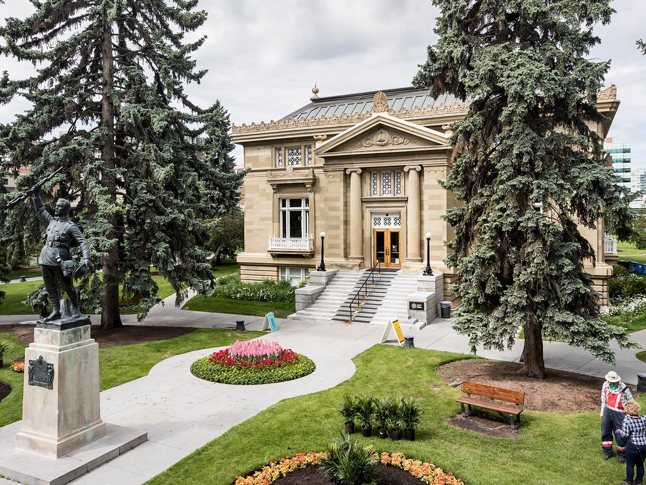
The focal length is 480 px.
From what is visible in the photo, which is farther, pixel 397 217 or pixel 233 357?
pixel 397 217

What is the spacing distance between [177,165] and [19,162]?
6.22 meters

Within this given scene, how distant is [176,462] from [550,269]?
10.4 metres

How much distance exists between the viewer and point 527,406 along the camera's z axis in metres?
12.3

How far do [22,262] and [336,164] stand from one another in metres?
22.1

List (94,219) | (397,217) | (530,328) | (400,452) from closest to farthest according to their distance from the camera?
(400,452) < (530,328) < (94,219) < (397,217)

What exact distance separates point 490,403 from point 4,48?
23.3 meters

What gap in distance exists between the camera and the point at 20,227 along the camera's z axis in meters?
19.3

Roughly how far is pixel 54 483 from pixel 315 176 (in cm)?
2524

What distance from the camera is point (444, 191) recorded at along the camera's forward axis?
27.2 m

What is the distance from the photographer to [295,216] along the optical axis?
32999 mm

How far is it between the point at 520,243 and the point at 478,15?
7.16 meters

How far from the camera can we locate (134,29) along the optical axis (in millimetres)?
21173

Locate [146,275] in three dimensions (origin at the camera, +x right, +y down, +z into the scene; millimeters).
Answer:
(-6962, 1302, 18749)

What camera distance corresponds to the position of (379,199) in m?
29.3

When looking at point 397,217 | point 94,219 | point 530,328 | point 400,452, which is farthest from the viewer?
point 397,217

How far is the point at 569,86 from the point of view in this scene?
44.3ft

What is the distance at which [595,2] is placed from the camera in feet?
44.6

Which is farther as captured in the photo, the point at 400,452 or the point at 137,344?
the point at 137,344

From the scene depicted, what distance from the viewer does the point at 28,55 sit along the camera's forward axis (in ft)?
63.9

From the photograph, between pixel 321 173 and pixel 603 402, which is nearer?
pixel 603 402

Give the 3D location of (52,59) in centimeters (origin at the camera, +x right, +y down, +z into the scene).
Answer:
(-1125, -761, 1968)

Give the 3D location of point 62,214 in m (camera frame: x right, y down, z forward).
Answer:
(-5.45, -0.58, 9.90)
